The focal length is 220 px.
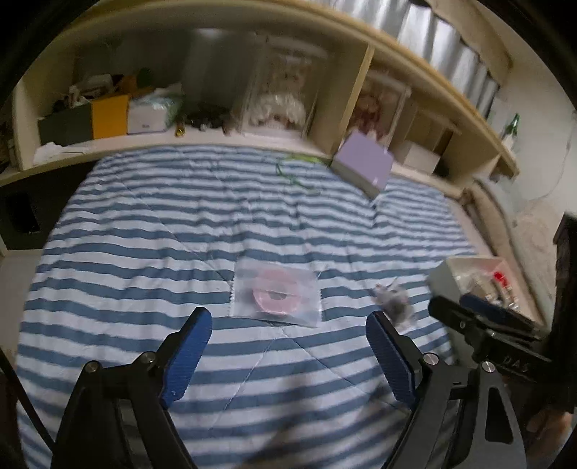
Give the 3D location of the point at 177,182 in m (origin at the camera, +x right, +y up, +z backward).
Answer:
(-0.131, 0.081, -0.235)

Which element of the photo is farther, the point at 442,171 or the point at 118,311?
the point at 442,171

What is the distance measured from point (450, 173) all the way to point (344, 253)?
83.6 centimetres

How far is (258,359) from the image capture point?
14.6 centimetres

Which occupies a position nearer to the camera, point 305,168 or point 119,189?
point 119,189

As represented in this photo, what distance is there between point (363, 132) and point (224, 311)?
1.603ft

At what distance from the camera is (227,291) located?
0.17 m

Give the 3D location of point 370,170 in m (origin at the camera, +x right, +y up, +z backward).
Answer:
(0.140, 0.137, -0.347)

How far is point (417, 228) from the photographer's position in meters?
0.34

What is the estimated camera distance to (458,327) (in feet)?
0.39

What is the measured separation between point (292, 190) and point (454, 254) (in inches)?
12.98

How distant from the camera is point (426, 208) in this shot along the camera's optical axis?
411mm

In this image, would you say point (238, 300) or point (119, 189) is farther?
point (119, 189)

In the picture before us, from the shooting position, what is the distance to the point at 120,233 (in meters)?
0.17

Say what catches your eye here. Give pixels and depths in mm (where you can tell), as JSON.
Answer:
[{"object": "pink ring snack", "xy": [277, 296]}, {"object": "striped bedspread", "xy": [216, 224], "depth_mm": 212}]

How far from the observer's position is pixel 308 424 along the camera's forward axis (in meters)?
0.12

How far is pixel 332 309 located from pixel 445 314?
0.10 meters

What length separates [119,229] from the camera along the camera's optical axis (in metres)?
0.17
